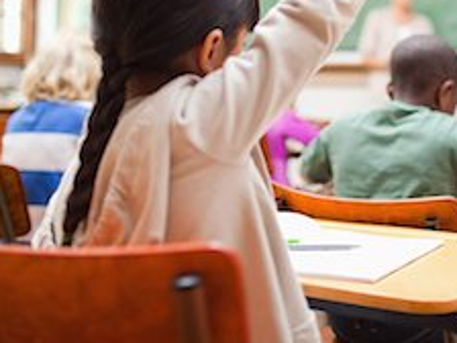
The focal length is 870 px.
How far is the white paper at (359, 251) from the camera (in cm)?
120.5
